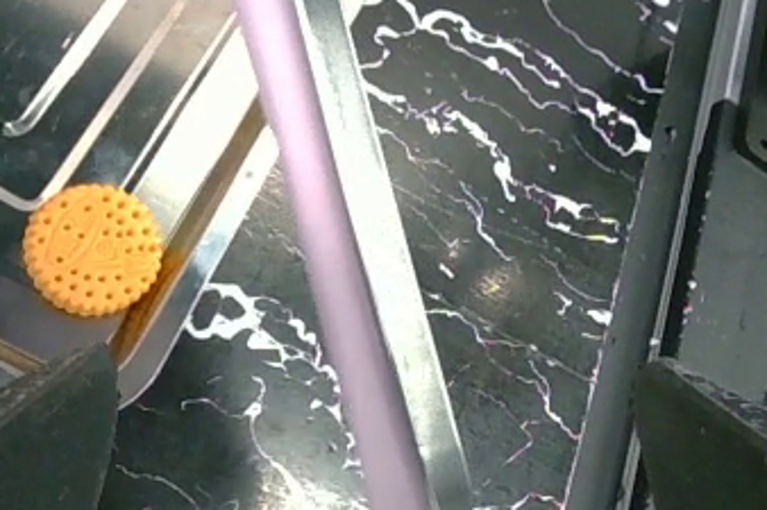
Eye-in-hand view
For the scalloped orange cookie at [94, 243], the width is 4.7 cm.
